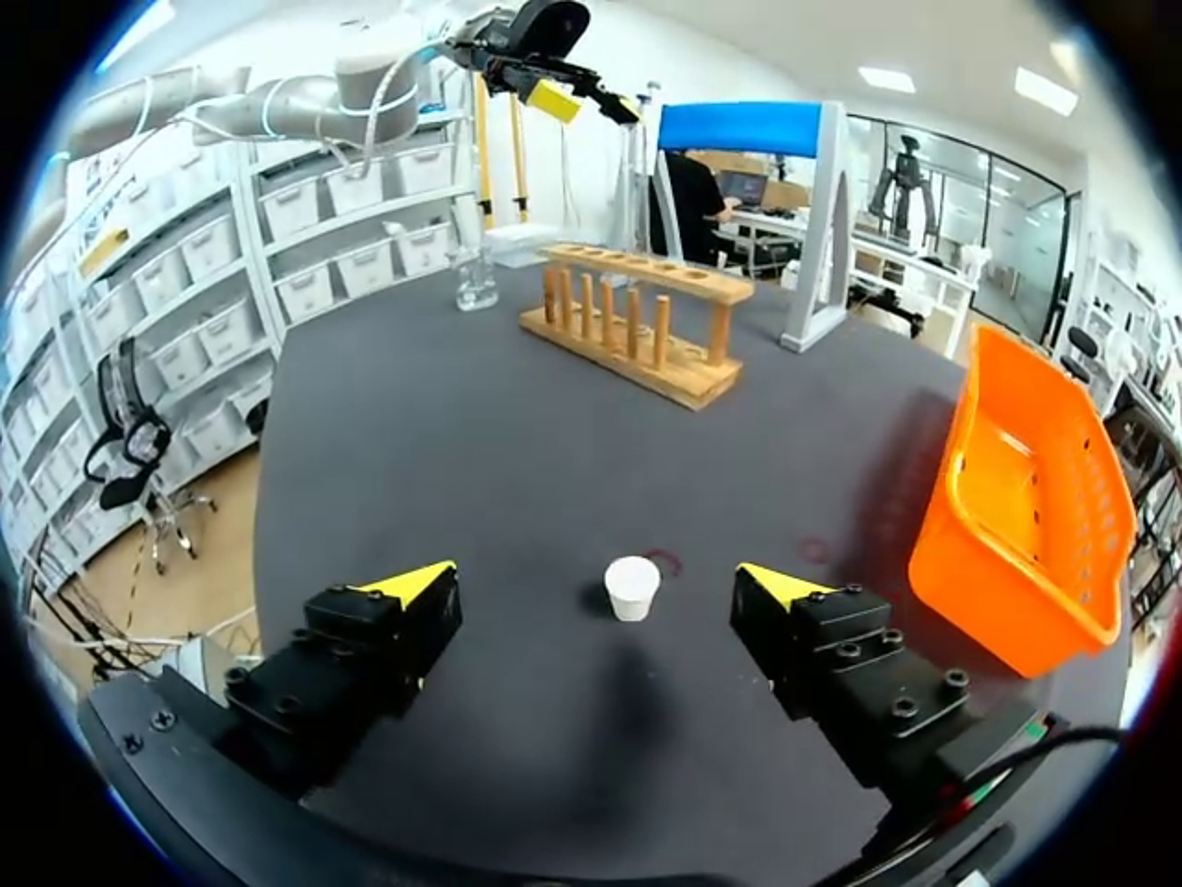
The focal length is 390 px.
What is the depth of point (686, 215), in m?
1.584
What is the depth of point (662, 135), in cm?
39.6
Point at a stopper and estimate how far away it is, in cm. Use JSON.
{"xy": [632, 588], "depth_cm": 14.5}
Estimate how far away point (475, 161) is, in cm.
150.4
